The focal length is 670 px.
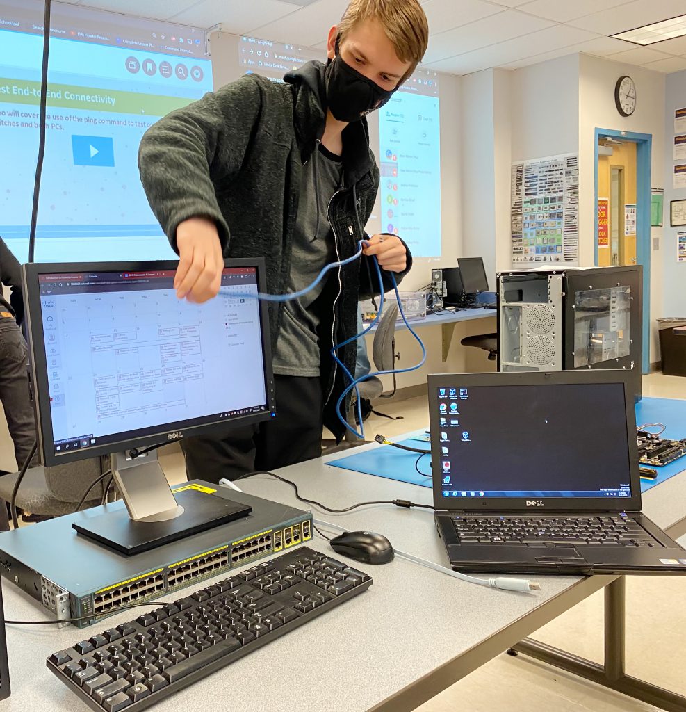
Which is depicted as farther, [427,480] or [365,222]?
[365,222]

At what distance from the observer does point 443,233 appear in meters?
5.71

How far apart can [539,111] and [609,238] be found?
4.17 ft

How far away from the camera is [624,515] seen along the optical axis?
42.5 inches

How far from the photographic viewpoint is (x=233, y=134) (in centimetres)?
128

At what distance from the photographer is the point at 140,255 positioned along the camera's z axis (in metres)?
3.94

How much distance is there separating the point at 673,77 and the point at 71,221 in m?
5.32

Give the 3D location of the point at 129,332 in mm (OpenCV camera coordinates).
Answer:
(-312, -35, 986)

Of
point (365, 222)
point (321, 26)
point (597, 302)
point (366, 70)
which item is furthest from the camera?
point (321, 26)

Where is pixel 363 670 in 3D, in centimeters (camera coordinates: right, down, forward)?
(2, 33, 71)

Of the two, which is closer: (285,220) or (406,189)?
(285,220)

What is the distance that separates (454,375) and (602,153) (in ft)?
17.4

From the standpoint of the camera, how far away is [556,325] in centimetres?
191

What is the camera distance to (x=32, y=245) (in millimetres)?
980

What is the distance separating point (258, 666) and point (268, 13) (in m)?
4.02

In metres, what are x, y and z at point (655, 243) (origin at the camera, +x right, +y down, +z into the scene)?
(2.84, -1.03, 6.14)

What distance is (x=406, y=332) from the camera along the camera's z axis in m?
5.15

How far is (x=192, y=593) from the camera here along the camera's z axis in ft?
2.85

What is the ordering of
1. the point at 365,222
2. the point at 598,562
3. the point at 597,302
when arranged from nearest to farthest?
1. the point at 598,562
2. the point at 365,222
3. the point at 597,302

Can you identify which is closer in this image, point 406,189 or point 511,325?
point 511,325

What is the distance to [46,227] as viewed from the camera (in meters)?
3.56

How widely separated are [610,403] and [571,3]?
3806 mm

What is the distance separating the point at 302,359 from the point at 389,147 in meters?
4.07
